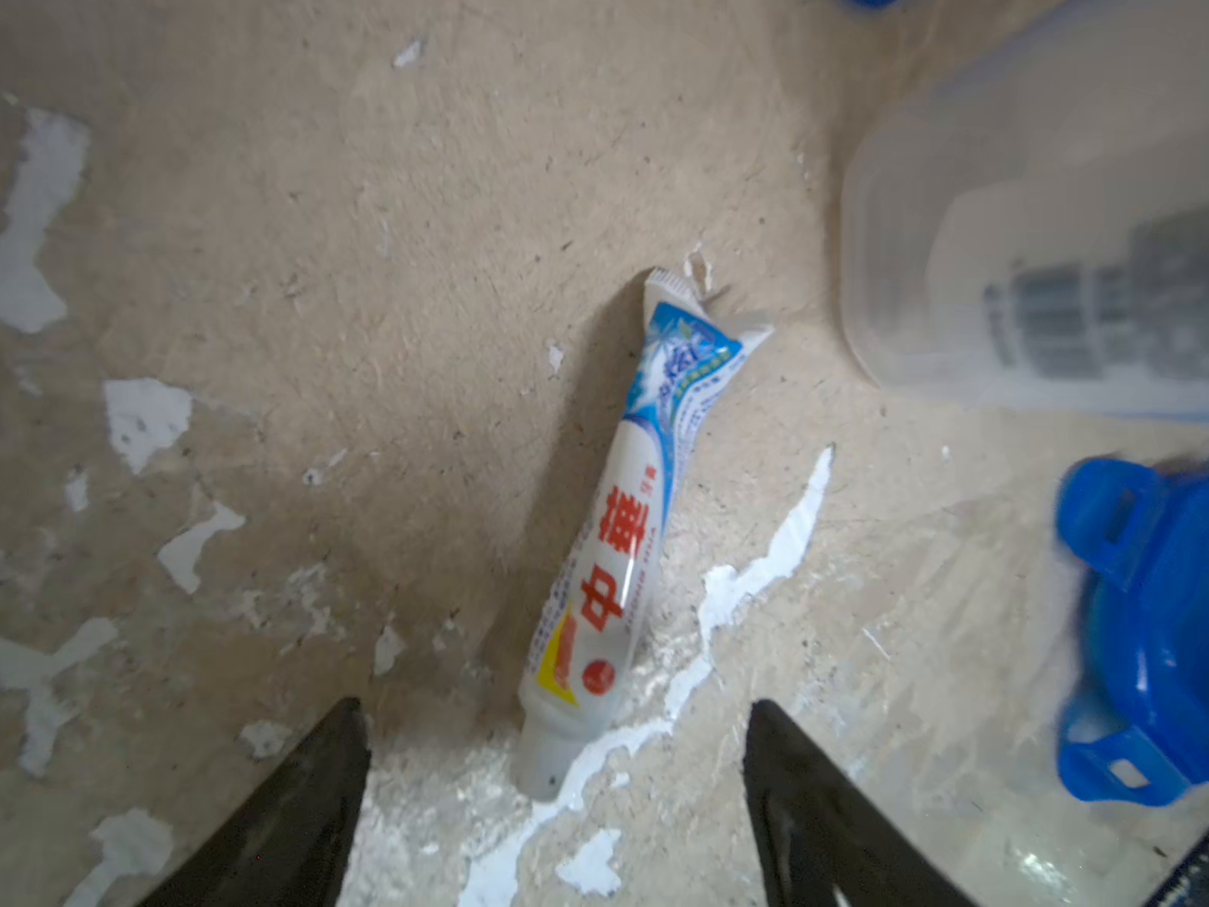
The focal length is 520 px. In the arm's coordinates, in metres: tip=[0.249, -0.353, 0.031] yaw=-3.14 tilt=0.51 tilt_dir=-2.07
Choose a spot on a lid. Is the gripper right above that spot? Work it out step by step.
Lid: at (547, 750)
Spot straight below the gripper: (554, 726)
Offset right in the image ≈ 0.000 m
Offset up in the image ≈ -0.006 m
Image right, in the arm's axes = (cos(yaw), sin(yaw)) = (cos(-3.14), sin(-3.14)) = (-1.000, -0.002)
Image up, in the arm's axes = (-sin(yaw), cos(yaw)) = (0.002, -1.000)
Move = offset right · image right + offset up · image up = 0.000 · (-1.000, -0.002) + (-0.006) · (0.002, -1.000) = (0.000, 0.006) m
Goal = tip + move = (0.249, -0.353) + (0.000, 0.006) = (0.249, -0.347) m
Distance to move = √(0.000² + 0.006²) = 0.006 m
Lined up (within 0.02 m)? 0.006 < 0.02, so yes
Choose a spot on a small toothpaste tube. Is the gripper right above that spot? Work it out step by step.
Small toothpaste tube: at (696, 350)
Spot straight below the gripper: (554, 726)
Offset right in the image ≈ 0.028 m
Offset up in the image ≈ 0.066 m
Image right, in the arm's axes = (cos(yaw), sin(yaw)) = (cos(-3.14), sin(-3.14)) = (-1.000, -0.002)
Image up, in the arm's axes = (-sin(yaw), cos(yaw)) = (0.002, -1.000)
Move = offset right · image right + offset up · image up = 0.028 · (-1.000, -0.002) + 0.066 · (0.002, -1.000) = (-0.028, -0.066) m
Goal = tip + move = (0.249, -0.353) + (-0.028, -0.066) = (0.221, -0.419) m
Distance to move = √((-0.028)² + (-0.066)²) = 0.072 m
Lined up (within 0.02 m)? 0.072 ≥ 0.02, so no
